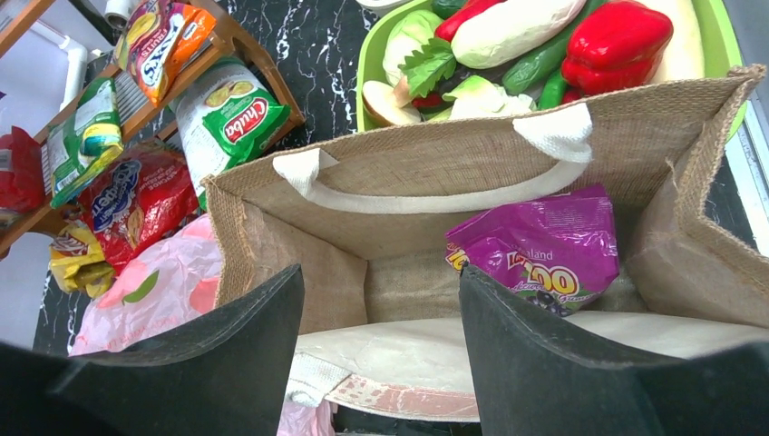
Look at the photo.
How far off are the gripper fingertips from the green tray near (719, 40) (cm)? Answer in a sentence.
The straight-line distance between the gripper tips and the green tray near (719, 40) is 38.8 cm.
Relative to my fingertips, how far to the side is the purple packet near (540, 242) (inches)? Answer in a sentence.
The side-to-side move that centers the gripper on the purple packet near (540, 242) is 4.8 in to the right.
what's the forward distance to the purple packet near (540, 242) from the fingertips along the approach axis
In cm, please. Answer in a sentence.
To be level with the purple packet near (540, 242), the gripper must still advance 9.7 cm.
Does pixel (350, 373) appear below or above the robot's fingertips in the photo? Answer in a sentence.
In the photo, pixel (350, 373) is below the robot's fingertips.
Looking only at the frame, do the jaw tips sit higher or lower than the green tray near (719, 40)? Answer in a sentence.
The jaw tips are lower in the frame.
